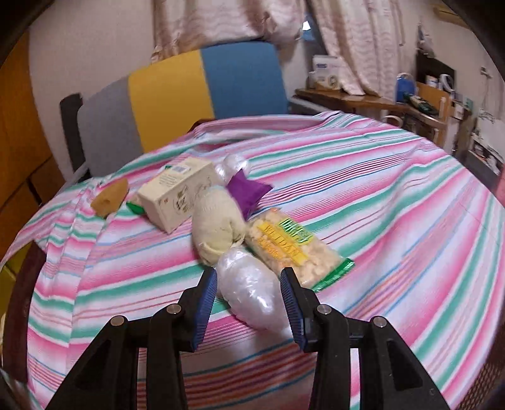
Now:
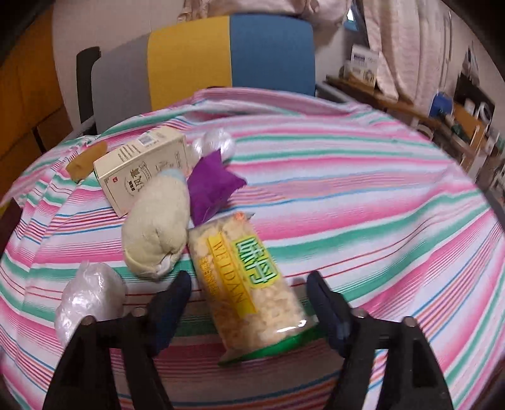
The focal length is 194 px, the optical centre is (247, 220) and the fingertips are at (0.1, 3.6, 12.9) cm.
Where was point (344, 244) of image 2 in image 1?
[347, 215]
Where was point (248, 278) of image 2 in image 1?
[295, 241]
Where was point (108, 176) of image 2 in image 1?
[161, 198]
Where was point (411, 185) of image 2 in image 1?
[387, 166]
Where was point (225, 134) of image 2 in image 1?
[240, 157]
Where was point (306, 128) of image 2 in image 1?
[295, 142]
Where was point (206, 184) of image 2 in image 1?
[243, 193]
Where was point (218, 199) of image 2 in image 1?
[254, 202]
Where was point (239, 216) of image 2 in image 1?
[273, 209]
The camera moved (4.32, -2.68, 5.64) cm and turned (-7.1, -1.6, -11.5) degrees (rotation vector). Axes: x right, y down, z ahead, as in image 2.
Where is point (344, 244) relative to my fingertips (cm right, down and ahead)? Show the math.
In image 1: (347, 215)
Lens distortion: small
With the camera's turn undone = (347, 215) rotated by (7.1, 1.6, 11.5) degrees = (356, 212)
Shift in y = 212 - 244 = -32 px
Pixels from centre = 212 - 220 = -8 px
Depth = (focal length * move down - pixels from centre * move ahead) / shift = (194 * (-2.68) - (-8) * 5.64) / (-32) = (-519.92 - (-45.12)) / (-32) = -474.8 / (-32) = 14.8 cm
Right of the camera: about 8.2 cm
Down from the camera: about 2.0 cm
From the fingertips = (right, down, depth) - fingertips = (8.2, 2.0, 14.8) - (0.1, 3.6, 12.9) = (8.1, -1.6, 1.9) cm
Between the fingers? no
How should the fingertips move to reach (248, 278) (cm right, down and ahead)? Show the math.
In image 1: (295, 241)
Lens distortion: small
With the camera's turn undone = (295, 241) rotated by (7.1, 1.6, 11.5) degrees = (298, 227)
Shift in y = 227 - 278 = -51 px
Pixels from centre = 227 - 220 = 7 px
Depth = (focal length * move down - pixels from centre * move ahead) / shift = (194 * (-2.68) - 7 * 5.64) / (-51) = (-519.92 - 39.48) / (-51) = -559.4 / (-51) = 11.0 cm
Right of the camera = (x - centre x) * depth / focal length = (248 - 247) * 11.0 / 194 = 0.1 cm
Down from the camera = (y - centre y) * depth / focal length = (278 - 220) * 11.0 / 194 = 3.3 cm
From the fingertips = (right, down, depth) - fingertips = (0.1, 3.3, 11.0) - (0.1, 3.6, 12.9) = (0.0, -0.3, -1.9) cm
Between the fingers? yes
